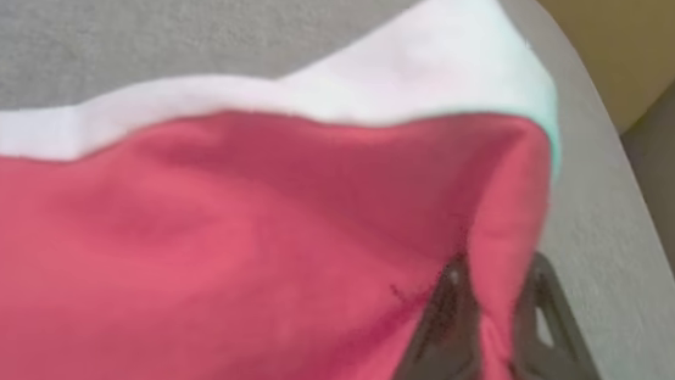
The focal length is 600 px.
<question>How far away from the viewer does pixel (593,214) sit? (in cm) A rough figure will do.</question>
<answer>I'd say 23 centimetres.</answer>
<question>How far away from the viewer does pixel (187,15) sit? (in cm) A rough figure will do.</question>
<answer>I'd say 23 centimetres.</answer>
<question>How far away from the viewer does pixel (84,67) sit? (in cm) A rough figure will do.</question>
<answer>I'd say 20 centimetres.</answer>
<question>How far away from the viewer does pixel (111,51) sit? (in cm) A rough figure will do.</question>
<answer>I'd say 21 centimetres.</answer>
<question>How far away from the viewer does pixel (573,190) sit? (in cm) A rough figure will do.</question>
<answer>I'd say 23 centimetres.</answer>
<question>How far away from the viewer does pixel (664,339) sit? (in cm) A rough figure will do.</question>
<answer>I'd say 20 centimetres.</answer>
